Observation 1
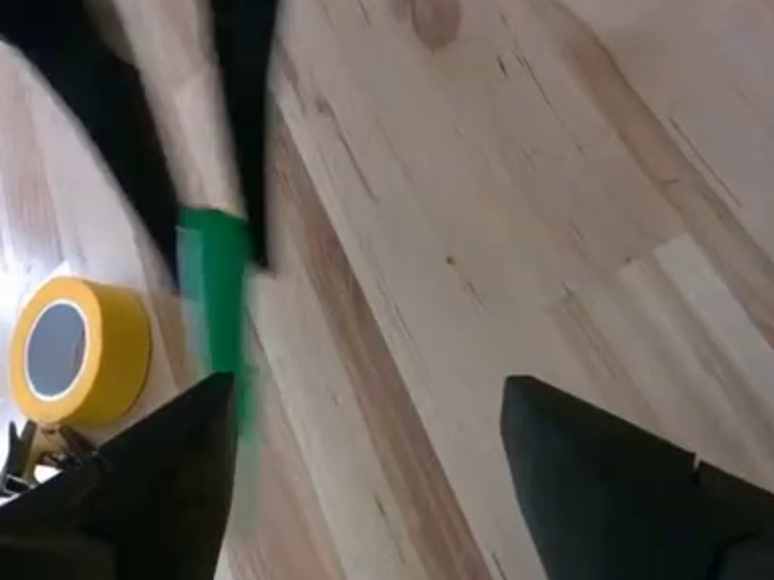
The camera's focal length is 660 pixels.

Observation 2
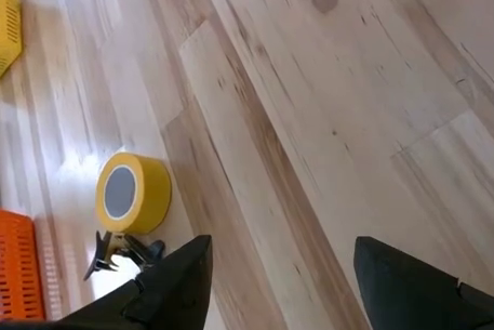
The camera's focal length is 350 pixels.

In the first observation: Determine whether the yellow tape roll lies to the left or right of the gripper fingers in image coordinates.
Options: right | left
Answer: left
